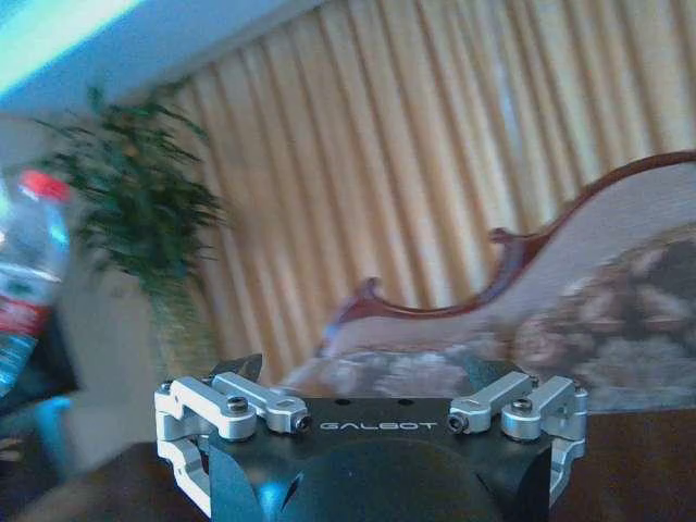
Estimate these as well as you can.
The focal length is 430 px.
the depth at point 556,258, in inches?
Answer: 59.6 inches.
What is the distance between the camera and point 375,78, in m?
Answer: 2.225 metres.
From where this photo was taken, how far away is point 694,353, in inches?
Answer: 44.5 inches.
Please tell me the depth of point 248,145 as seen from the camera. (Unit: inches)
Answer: 101.2 inches.
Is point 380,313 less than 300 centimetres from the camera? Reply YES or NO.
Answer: YES.
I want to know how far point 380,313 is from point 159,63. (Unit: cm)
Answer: 181.9 centimetres.
